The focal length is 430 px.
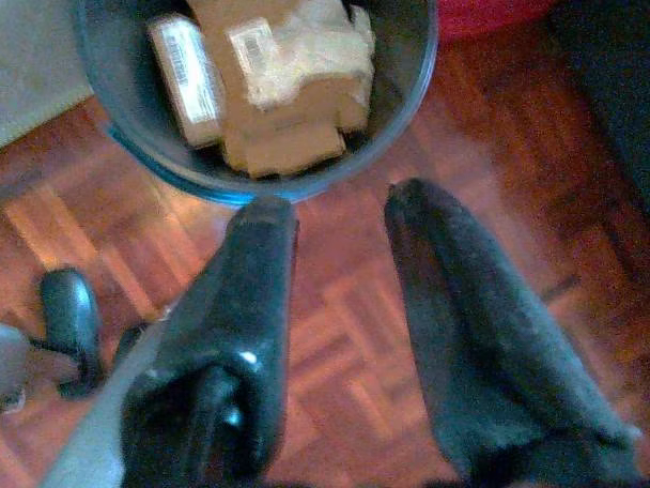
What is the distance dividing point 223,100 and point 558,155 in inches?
22.19

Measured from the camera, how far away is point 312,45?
452 mm

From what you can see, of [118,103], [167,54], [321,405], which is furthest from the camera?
[321,405]

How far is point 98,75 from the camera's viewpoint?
13.36 inches

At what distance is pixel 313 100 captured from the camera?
0.449 m

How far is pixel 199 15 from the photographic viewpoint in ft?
1.444

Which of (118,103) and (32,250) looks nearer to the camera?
(118,103)

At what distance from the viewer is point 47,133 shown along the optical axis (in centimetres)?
58.4

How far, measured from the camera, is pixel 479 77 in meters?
0.675

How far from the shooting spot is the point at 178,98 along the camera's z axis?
0.433m

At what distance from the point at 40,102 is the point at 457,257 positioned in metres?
0.612

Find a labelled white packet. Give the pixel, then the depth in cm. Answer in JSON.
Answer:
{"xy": [185, 80], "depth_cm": 43.5}

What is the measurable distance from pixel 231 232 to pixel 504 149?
71.0cm

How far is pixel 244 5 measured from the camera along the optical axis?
444mm

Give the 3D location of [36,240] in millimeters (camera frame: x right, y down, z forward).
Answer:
(-410, -5, 604)

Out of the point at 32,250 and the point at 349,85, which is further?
the point at 32,250

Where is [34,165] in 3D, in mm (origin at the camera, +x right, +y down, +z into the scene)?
(-404, -109, 589)

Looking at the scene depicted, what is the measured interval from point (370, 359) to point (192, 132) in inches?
17.59
